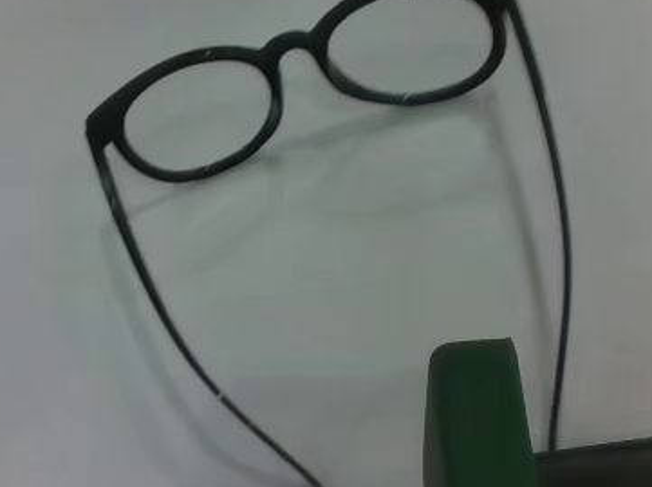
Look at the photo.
Operator: Distance from camera: which is greater, pixel x=44, y=359 or pixel x=291, y=482? Answer in a sentence.
Robot: Between pixel x=44, y=359 and pixel x=291, y=482, the object deeper in the scene is pixel x=44, y=359.
Operator: What depth does the camera see pixel x=495, y=206 at? Answer in a sentence.
Robot: Relative to the camera, pixel x=495, y=206 sits at a depth of 13.8 in.
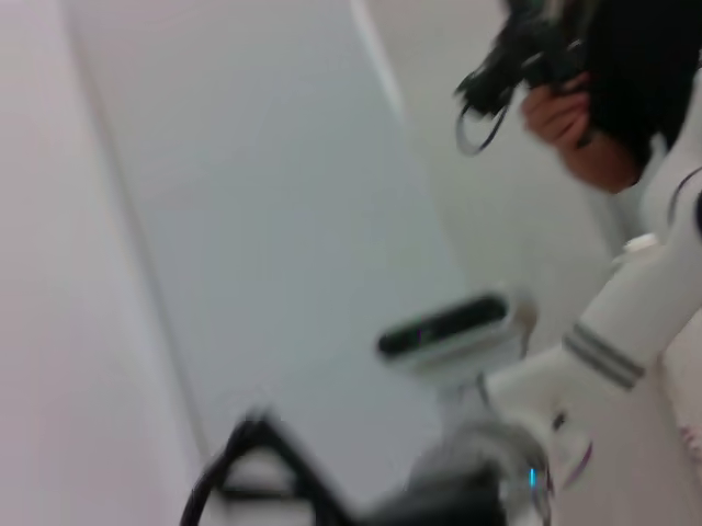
Operator: Distance from camera: which is greater, pixel x=135, y=441 or pixel x=609, y=248? Answer in a sentence.
Robot: Between pixel x=135, y=441 and pixel x=609, y=248, the object deeper in the scene is pixel x=609, y=248.
Operator: What depth does the camera see pixel x=648, y=421 at? Answer in a sentence.
Robot: Relative to the camera, pixel x=648, y=421 sits at a depth of 67.8 in.
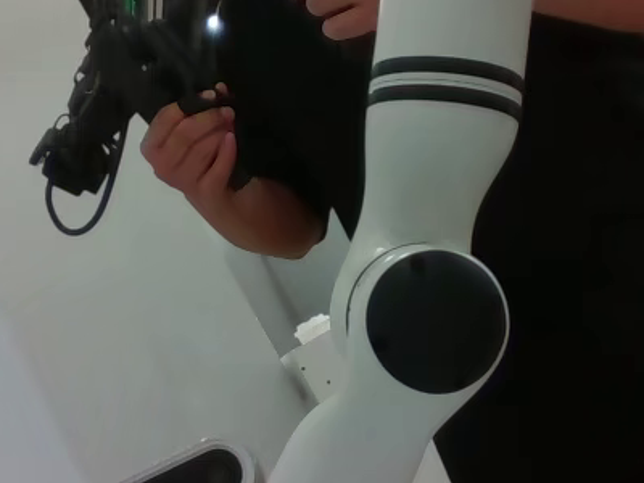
Operator: Distance from camera: which is greater, pixel x=21, y=295 or pixel x=530, y=380? Answer in a sentence.
Robot: Between pixel x=21, y=295 and pixel x=530, y=380, the object deeper in the scene is pixel x=21, y=295.
Operator: What depth does the camera see pixel x=317, y=343 at? Answer in a sentence.
Robot: Relative to the camera, pixel x=317, y=343 sits at a depth of 67.4 in.
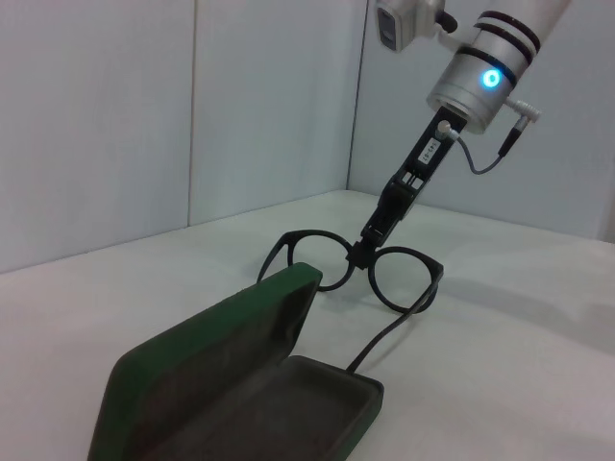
Operator: Distance from camera: which is greater, pixel x=131, y=181 or the case at x=240, y=375? Answer in a sentence.
Robot: Between pixel x=131, y=181 and the case at x=240, y=375, the object deeper in the scene is pixel x=131, y=181.
Operator: What depth does the camera see pixel x=384, y=385 at? Answer in a sentence.
Robot: Relative to the camera, pixel x=384, y=385 sits at a depth of 14.9 in.
